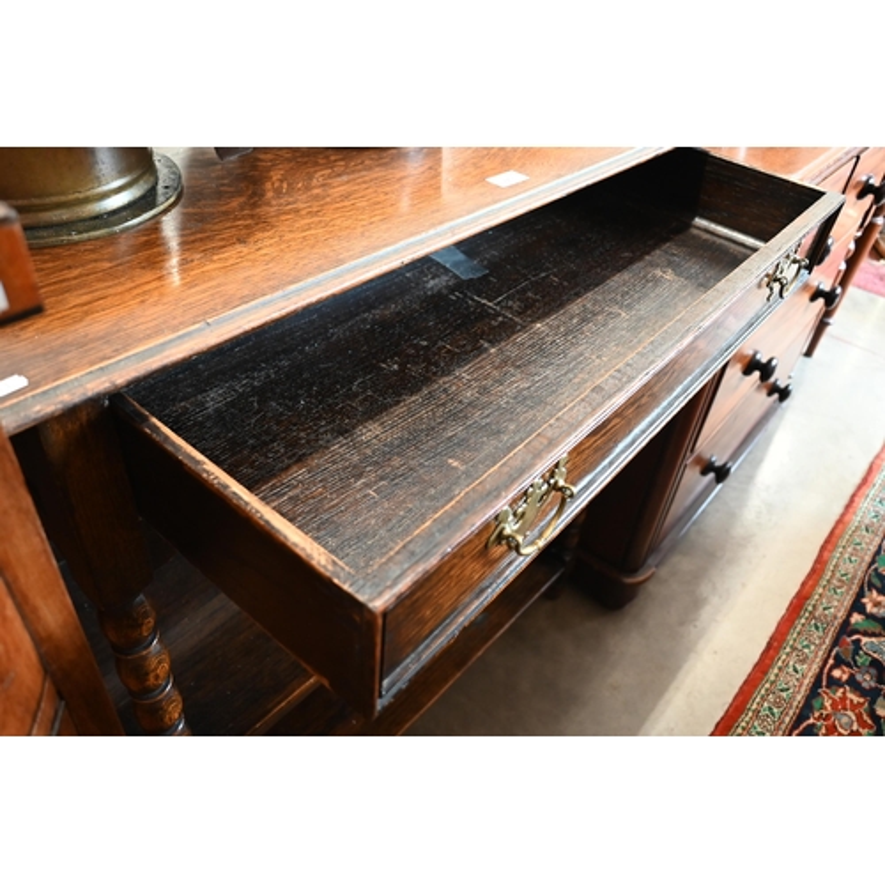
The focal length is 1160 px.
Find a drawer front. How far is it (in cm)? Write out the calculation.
Pixel: (500, 561)
Endpoints: (383, 661), (769, 296)
Apparent size = √((769 - 383)² + (661 - 296)²) = 531 px
Physical size ≈ 45.3 cm
Distance = focal length × physical size / apparent size = 1160 × 45.3 / 531 = 99.0 cm
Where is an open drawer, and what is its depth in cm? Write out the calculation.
Pixel: (459, 409)
Endpoints: (199, 563), (820, 192)
Apparent size = √((820 - 199)² + (563 - 192)²) = 723 px
Physical size ≈ 72.3 cm
Distance = focal length × physical size / apparent size = 1160 × 72.3 / 723 = 116.0 cm
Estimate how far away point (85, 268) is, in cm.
103.6
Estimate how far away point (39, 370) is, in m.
0.932
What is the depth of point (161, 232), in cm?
109.4
